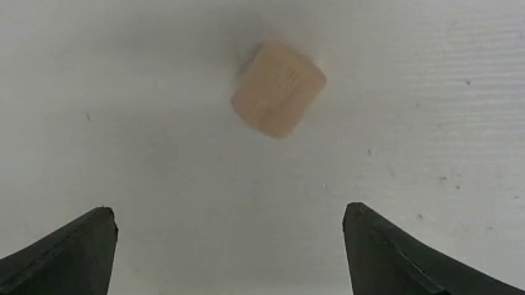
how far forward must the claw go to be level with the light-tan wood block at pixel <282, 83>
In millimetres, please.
66 mm.

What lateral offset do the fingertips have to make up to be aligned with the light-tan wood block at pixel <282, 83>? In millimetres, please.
20 mm to the right.

